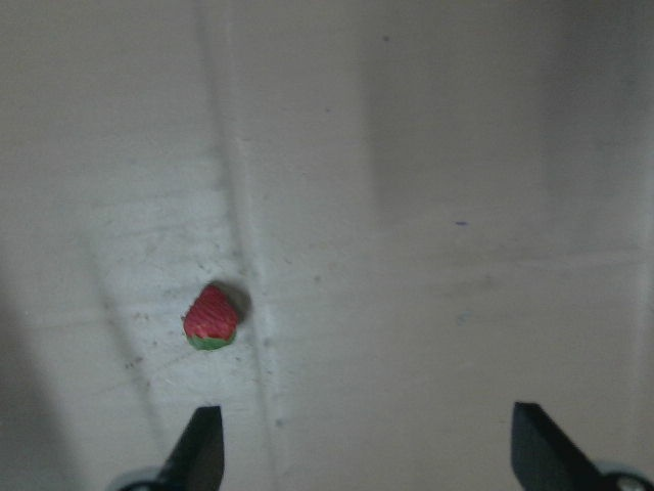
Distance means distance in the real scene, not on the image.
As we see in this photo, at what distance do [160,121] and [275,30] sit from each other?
81mm

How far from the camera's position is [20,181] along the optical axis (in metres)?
0.274

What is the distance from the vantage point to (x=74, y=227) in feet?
0.922

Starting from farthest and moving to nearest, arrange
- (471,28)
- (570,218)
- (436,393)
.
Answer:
(436,393)
(570,218)
(471,28)

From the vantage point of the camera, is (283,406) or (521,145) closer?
(521,145)

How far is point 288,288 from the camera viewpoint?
29.2cm

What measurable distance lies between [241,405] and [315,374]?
5.3cm

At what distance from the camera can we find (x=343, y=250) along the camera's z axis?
286mm

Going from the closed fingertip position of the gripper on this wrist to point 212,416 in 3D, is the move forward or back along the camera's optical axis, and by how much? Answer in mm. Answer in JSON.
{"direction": "back", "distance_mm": 23}

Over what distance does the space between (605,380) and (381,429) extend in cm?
15.1

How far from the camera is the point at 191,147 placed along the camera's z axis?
0.270m

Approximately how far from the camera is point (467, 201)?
0.914 feet

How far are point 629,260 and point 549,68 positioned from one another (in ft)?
0.417

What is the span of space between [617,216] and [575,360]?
0.096 meters

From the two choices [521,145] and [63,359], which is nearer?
[521,145]

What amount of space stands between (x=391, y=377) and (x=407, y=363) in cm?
1.4

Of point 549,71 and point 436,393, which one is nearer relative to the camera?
point 549,71

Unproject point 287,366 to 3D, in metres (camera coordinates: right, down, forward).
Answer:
(-0.026, 0.077, 0.306)

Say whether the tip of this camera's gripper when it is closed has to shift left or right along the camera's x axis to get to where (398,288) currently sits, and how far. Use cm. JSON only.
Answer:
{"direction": "right", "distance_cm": 3.1}

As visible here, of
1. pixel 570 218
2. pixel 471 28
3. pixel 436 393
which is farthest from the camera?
pixel 436 393

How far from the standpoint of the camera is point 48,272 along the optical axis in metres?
0.287

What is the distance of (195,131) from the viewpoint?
0.267m

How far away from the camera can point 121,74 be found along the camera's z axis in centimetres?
25.9

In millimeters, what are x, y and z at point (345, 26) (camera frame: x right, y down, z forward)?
(9, -118, 254)

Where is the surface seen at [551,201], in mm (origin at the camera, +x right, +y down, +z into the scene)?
(131, -27, 279)

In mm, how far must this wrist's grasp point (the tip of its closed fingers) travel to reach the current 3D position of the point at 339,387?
154

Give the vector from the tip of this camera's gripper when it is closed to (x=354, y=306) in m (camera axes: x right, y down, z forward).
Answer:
(0.004, -0.021, 0.135)
